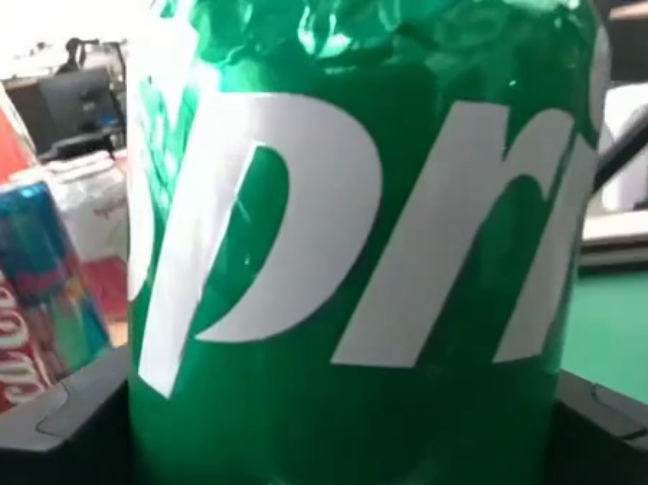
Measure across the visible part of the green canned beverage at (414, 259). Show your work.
Real size ≈ 6.2 cm
Edge pixels: (130, 259), (575, 259)
Apparent size = 575 − 130 = 445 px
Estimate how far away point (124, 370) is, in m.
0.079
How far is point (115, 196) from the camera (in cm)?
35.7
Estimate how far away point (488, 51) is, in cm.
5.3
